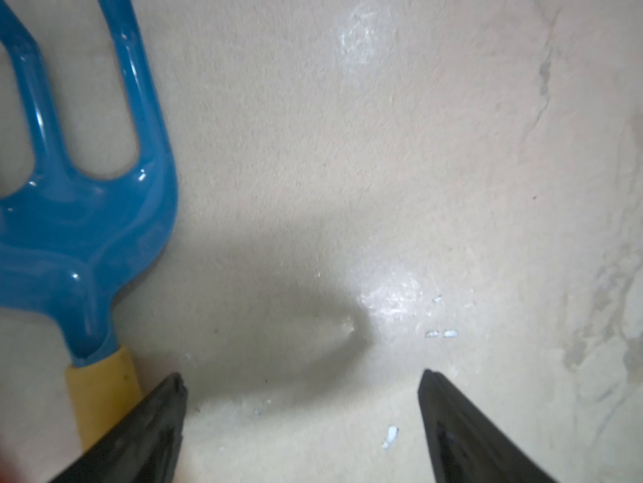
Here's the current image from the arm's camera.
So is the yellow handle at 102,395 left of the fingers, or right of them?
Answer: Left
